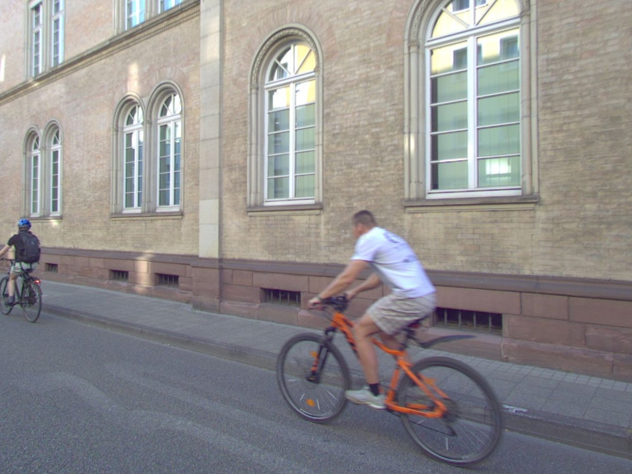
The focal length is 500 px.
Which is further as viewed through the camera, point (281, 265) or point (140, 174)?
point (140, 174)

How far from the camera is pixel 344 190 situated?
7240 mm

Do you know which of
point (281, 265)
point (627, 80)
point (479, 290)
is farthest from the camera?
point (281, 265)

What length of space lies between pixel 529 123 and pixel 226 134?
15.9ft

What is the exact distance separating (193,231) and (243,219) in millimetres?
1756

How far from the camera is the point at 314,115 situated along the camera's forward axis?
8.43m

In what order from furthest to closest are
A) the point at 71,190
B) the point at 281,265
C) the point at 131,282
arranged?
the point at 71,190, the point at 131,282, the point at 281,265

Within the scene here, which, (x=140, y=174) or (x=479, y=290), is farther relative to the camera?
(x=140, y=174)

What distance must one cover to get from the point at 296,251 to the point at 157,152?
4.78 m

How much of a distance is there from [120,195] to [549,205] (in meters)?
9.19

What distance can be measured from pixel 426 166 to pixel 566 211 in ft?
5.56

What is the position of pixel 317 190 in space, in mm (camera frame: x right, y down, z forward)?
(5, -759, 8344)

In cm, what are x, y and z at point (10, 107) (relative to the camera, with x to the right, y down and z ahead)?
(-1007, -415, 1508)

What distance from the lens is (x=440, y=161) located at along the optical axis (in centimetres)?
668

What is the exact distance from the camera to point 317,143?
7475 millimetres

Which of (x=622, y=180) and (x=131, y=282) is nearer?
(x=622, y=180)

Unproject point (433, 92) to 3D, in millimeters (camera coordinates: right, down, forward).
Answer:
(1524, -1856, 6748)

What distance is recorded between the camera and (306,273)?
7.51 m

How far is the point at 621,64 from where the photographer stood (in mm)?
5302

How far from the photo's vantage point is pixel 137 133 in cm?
1116

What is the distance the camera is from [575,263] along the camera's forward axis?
220 inches

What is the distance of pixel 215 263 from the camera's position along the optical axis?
869 cm

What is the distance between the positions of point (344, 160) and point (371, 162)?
0.44 meters
